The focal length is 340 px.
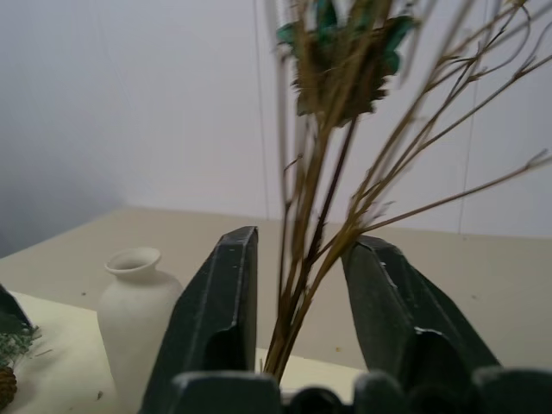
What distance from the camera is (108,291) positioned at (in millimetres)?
274

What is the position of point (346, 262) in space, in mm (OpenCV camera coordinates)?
(21, 16, 96)

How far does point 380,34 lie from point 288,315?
0.286ft

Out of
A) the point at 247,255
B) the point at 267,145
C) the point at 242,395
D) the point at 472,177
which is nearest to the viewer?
the point at 242,395

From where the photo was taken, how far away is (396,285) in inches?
2.72

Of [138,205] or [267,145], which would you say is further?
[138,205]

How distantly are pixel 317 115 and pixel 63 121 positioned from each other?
37.04 inches

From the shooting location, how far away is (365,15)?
87 millimetres

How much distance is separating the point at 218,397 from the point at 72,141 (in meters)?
0.966

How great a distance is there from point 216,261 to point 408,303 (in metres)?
0.040

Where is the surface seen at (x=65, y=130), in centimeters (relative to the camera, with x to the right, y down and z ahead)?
(-52.0, -19.1, 85.0)

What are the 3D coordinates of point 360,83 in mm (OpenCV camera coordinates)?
(25, -34, 94)

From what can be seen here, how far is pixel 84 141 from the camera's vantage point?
841 millimetres

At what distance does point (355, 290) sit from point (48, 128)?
1.003 m

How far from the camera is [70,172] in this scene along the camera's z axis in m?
0.877

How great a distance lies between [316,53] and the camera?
95 millimetres

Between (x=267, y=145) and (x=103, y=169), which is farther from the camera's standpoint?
(x=103, y=169)

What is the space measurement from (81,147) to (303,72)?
90.2 centimetres

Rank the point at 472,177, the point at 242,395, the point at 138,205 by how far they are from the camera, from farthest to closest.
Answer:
the point at 138,205
the point at 472,177
the point at 242,395

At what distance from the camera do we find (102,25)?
74.7 centimetres

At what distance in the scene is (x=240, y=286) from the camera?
6.6 cm

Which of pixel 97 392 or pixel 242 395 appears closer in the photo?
pixel 242 395

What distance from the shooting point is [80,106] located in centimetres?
82.0
